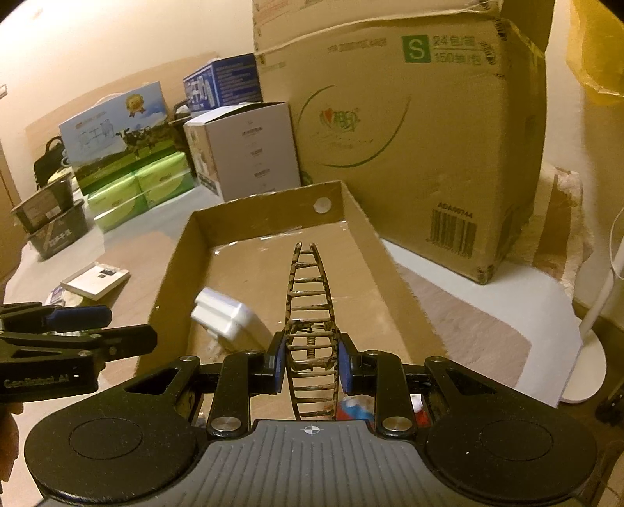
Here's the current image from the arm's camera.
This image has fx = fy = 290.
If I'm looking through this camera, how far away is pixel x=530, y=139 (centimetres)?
24.6 cm
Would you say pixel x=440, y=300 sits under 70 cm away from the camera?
yes
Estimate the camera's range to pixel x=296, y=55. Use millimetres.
316 mm
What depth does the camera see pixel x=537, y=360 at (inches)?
7.9 in
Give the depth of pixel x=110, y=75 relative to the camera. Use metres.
1.137 m
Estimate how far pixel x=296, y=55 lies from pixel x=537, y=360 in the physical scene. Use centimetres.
45.3 cm
